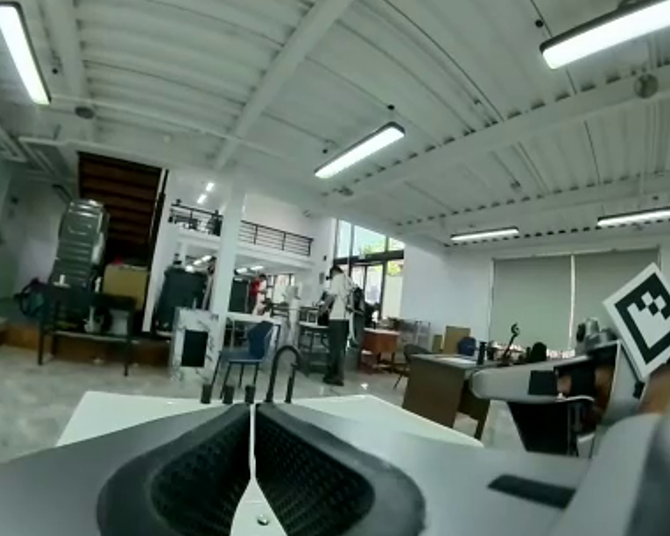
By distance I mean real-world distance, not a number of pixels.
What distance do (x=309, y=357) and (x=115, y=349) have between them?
271.6 centimetres

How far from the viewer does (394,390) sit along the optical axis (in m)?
3.78

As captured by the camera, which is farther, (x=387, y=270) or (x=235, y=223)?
(x=387, y=270)

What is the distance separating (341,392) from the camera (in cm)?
332.6

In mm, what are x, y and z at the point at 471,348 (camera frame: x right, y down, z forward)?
(2893, 1613, 5480)

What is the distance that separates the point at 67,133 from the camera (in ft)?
6.50

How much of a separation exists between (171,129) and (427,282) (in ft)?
19.35

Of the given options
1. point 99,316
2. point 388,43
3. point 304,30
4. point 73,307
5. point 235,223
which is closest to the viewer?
point 304,30

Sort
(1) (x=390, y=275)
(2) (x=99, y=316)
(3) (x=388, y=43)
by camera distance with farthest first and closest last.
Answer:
(1) (x=390, y=275) → (2) (x=99, y=316) → (3) (x=388, y=43)

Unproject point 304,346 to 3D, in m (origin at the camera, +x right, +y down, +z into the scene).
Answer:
(-0.446, 1.227, 4.062)

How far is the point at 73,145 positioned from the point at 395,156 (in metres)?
3.98

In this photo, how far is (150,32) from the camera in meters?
1.26

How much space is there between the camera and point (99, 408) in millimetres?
609

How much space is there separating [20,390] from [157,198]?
10.874 feet

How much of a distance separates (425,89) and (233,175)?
259.5cm

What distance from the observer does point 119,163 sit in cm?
283.0

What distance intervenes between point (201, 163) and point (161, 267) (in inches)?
60.55

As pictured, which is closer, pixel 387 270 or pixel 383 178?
pixel 383 178

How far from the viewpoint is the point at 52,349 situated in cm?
173.8

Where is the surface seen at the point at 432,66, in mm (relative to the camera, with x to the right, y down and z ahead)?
(828, -1494, 1796)

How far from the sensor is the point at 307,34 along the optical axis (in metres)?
1.41

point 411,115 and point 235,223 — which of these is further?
point 235,223

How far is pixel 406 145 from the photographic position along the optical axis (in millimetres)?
2893
